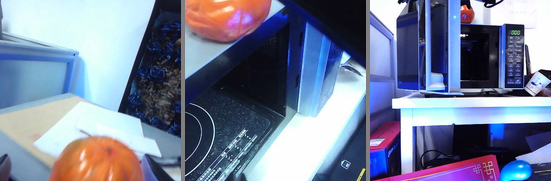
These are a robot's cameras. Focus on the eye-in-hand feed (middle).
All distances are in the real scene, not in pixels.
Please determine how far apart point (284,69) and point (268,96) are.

8.0 centimeters

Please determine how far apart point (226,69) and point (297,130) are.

26.3 centimeters

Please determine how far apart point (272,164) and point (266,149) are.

2.6 centimeters

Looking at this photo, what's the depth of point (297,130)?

43.1 centimeters

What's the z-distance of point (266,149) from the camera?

39.0 centimeters

